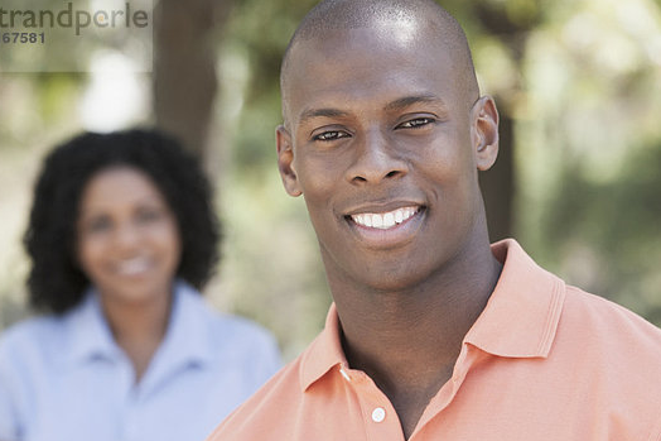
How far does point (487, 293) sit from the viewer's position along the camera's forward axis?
2.00 m

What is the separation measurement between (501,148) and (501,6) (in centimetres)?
175

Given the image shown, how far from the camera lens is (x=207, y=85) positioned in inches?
244

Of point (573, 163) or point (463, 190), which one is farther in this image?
point (573, 163)

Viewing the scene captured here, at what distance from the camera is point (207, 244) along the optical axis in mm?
4517

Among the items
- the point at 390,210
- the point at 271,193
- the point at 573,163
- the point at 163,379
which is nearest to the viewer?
the point at 390,210

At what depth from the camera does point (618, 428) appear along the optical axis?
5.50 ft

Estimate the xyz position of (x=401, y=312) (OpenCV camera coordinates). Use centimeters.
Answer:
(14, 18, 194)

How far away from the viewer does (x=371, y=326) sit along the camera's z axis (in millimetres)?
1993

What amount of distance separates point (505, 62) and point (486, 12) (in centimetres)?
41

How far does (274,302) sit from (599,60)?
24.0 metres

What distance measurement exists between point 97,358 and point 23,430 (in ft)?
1.25

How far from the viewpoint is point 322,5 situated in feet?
6.63

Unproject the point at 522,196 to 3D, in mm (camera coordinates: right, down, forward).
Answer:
(1902, -237, 9852)

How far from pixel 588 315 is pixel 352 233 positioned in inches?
18.5

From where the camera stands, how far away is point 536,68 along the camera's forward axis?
8185 mm

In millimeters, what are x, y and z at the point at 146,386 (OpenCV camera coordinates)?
(-704, 634, 3831)

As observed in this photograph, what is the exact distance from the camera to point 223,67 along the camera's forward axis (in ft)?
23.1

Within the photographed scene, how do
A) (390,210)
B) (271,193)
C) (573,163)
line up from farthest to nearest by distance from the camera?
1. (271,193)
2. (573,163)
3. (390,210)

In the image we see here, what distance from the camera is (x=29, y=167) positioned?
65.1 ft

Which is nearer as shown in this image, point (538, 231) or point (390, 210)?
point (390, 210)

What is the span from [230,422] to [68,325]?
2.14 metres

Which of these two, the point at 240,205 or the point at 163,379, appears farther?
the point at 240,205
